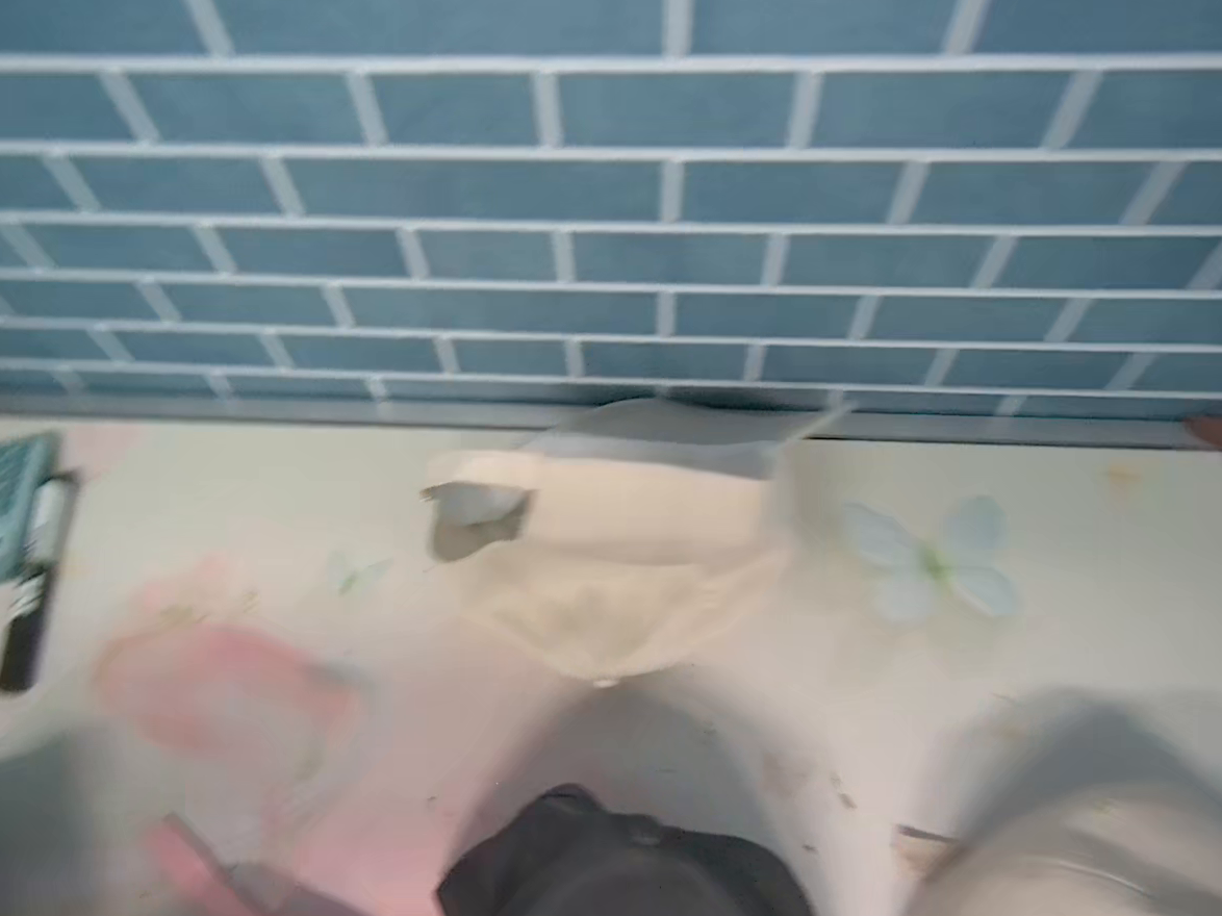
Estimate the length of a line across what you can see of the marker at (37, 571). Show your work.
Physical size: about 13.8 cm
Edge pixels: (12, 693), (58, 476)
Apparent size = sqrt((58 - 12)^2 + (693 - 476)^2) = 222 px
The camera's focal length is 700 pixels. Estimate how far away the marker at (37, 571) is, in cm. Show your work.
Depth = focal length * physical size / apparent size = 700 * 13.8 / 222 = 43.5 cm
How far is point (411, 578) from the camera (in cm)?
46.0
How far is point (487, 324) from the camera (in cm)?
47.5
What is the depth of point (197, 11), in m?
0.324
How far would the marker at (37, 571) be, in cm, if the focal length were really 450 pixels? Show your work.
Depth = focal length * physical size / apparent size = 450 * 13.8 / 222 = 28.0 cm
